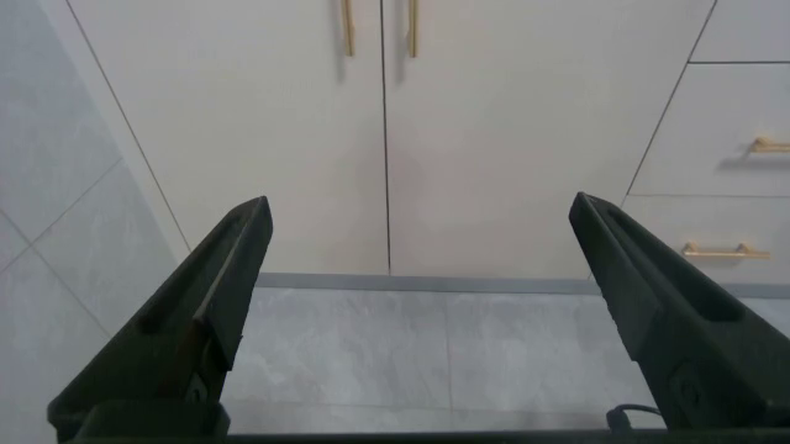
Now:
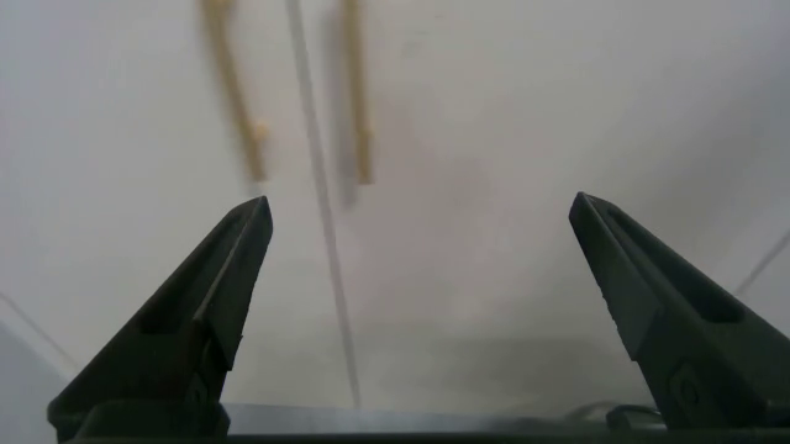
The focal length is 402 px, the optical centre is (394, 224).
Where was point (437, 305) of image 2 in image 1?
[450, 162]
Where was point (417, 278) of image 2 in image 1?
[439, 137]
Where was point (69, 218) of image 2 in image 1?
[231, 90]
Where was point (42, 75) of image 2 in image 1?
out of view
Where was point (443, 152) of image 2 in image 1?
[458, 40]
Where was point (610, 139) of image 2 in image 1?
[549, 32]
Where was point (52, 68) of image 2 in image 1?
out of view
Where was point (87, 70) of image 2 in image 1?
out of view
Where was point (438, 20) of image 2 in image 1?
out of view
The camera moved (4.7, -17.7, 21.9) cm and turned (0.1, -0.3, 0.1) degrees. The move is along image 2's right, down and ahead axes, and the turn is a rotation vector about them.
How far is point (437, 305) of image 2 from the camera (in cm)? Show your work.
Match in image 1: (450, 162)
Lens distortion: small
With the camera's turn undone = (450, 162) rotated by (-0.1, 0.3, -0.1) degrees = (452, 163)
Shift in y = 163 - 305 = -142 px
Pixels from centre = 163 - 224 = -61 px
Depth = (focal length * move down - pixels from centre * move ahead) / shift = (402 * (-17.7) - (-61) * 21.9) / (-142) = (-7115.4 - (-1335.9)) / (-142) = -5779.5 / (-142) = 40.7 cm
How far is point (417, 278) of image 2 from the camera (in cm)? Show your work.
Match in image 1: (439, 137)
Lens distortion: small
With the camera's turn undone = (439, 137) rotated by (-0.1, 0.3, -0.1) degrees = (441, 138)
Shift in y = 138 - 278 = -140 px
Pixels from centre = 138 - 224 = -86 px
Depth = (focal length * move down - pixels from centre * move ahead) / shift = (402 * (-17.7) - (-86) * 21.9) / (-140) = (-7115.4 - (-1883.4)) / (-140) = -5232 / (-140) = 37.4 cm
